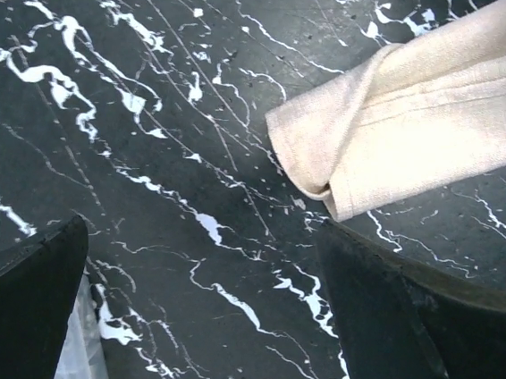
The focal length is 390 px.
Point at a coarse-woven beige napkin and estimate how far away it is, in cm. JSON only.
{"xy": [465, 98], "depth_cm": 22.2}
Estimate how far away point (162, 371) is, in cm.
32.3
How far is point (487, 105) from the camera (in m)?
0.22
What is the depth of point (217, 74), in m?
0.28
